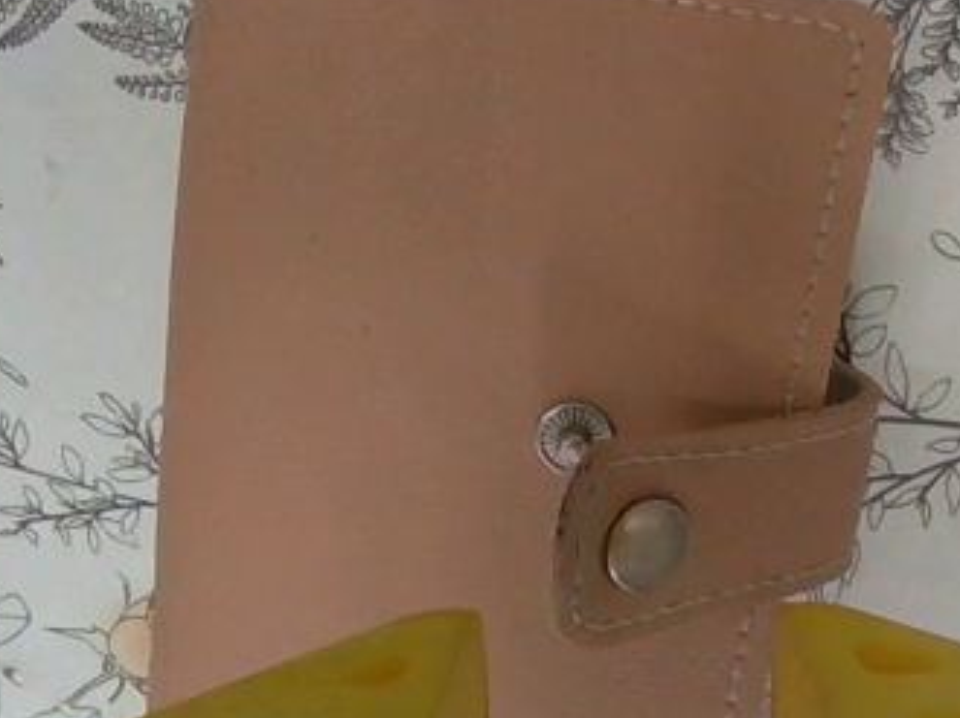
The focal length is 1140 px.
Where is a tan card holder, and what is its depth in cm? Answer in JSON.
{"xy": [522, 216], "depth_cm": 12.5}
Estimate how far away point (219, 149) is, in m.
0.130
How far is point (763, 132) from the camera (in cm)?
12.0
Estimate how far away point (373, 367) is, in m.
0.132
